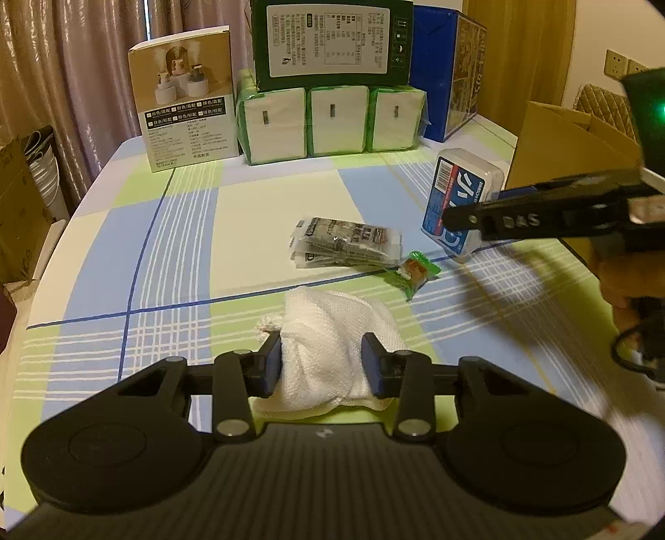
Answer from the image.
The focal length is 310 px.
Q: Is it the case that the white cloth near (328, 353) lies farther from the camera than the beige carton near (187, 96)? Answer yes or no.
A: No.
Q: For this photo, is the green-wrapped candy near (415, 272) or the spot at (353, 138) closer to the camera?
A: Going with the green-wrapped candy near (415, 272).
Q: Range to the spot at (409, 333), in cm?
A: Its depth is about 20.9 centimeters.
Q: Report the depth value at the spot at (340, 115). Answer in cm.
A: 37.2 centimeters from the camera.
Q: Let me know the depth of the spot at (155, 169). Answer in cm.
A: Maybe 38.2 centimeters.
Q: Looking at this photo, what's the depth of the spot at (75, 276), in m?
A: I'd say 0.240 meters.
